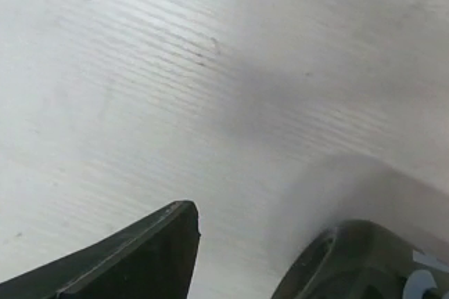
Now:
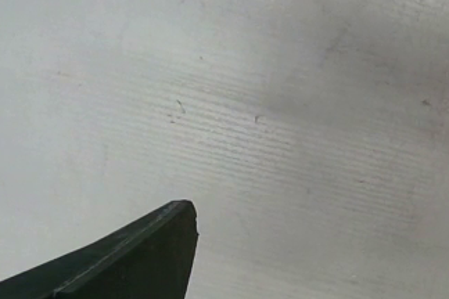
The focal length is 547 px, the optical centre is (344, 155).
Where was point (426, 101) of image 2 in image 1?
out of view
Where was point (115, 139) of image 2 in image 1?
[126, 74]
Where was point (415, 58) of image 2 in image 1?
out of view
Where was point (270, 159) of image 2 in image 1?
[314, 126]
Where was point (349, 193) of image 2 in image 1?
[398, 177]
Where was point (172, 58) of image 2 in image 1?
out of view
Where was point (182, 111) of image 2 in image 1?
[216, 53]
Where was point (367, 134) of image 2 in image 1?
[434, 115]
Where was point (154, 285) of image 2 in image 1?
on the gripper
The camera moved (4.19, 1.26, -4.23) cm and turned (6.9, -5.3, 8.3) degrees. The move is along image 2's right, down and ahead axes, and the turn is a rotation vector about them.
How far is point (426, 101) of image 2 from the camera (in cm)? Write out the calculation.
In image 1: out of view, so can't triangulate
Depth by eye ≈ 24.1 cm
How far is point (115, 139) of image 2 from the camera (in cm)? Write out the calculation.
In image 1: (126, 74)
Lens distortion: small
Corrected for the turn = (126, 74) rotated by (-6.9, 5.3, -8.3) degrees = (180, 169)
Parallax in x = 180 - 115 = 65 px
Pixels from centre = 180 - 344 = -164 px
Depth = (focal length × move right - pixels from centre × move ahead) / parallax = (547 × 4.19 - (-164) × (-4.23)) / 65 = (2291.93 - 693.72) / 65 = 1598.21 / 65 = 24.6 cm
